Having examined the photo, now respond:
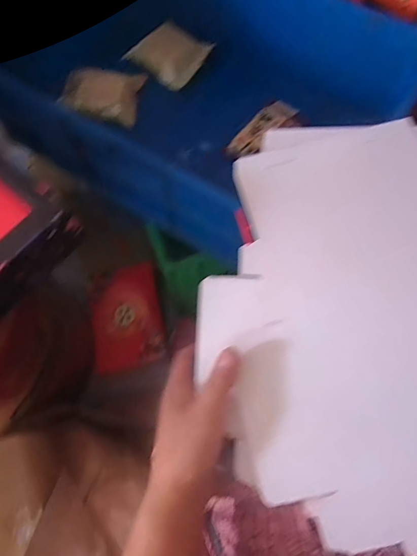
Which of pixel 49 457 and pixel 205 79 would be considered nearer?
pixel 49 457

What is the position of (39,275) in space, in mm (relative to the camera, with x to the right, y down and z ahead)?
(-149, -2, 342)

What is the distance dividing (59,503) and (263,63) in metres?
0.672

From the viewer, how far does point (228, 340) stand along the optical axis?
12.93 inches

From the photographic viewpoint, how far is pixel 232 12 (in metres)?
0.577

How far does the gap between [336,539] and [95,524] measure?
1.037 ft

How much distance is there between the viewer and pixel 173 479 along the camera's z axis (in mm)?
277

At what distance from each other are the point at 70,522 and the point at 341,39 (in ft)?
2.289

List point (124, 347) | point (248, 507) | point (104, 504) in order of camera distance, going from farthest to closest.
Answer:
point (124, 347) → point (104, 504) → point (248, 507)

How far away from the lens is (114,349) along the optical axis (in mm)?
738

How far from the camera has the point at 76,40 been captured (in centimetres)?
63.9

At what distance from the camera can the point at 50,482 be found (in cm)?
50.0

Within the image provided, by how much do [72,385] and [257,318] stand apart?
1.313 feet

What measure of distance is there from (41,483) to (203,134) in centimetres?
54.3

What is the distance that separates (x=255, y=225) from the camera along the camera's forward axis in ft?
1.216

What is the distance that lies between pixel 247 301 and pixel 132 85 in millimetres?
452

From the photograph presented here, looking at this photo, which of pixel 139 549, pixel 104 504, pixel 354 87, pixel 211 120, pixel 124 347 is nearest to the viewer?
pixel 139 549

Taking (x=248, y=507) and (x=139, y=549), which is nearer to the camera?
(x=139, y=549)

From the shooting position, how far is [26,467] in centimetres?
50.9

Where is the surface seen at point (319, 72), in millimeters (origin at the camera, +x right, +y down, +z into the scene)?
(162, -299, 564)

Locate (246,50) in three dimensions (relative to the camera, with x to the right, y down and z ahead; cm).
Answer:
(5.9, -35.4, 60.5)

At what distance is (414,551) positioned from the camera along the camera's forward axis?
0.860ft

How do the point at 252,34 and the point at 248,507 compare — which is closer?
the point at 248,507
